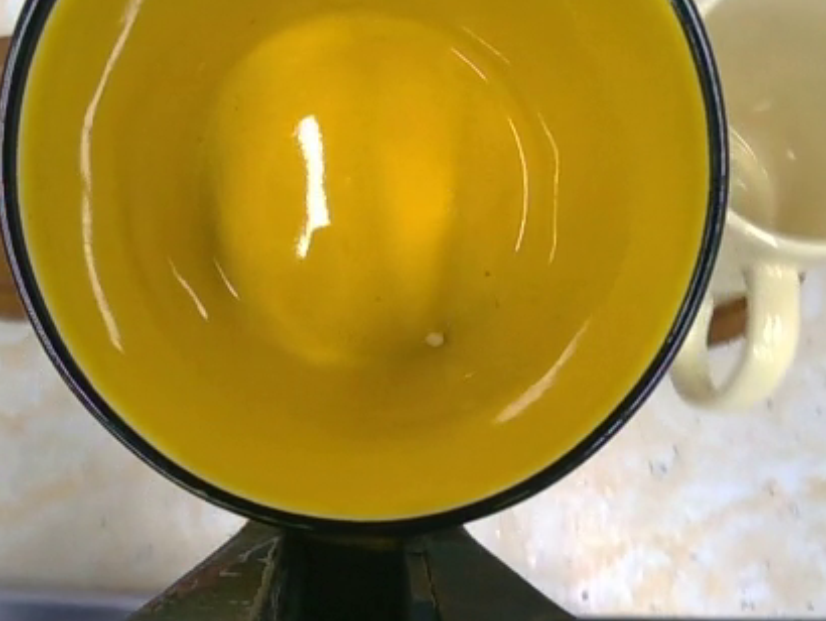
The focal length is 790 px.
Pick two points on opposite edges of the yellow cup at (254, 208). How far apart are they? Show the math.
Real span: about 9.0 cm
Edge pixels: (1, 208), (722, 208)
Span in pixels = 722 - 1 = 721 px
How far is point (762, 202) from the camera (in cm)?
29.0
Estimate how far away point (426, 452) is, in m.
0.11
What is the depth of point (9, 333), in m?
0.30
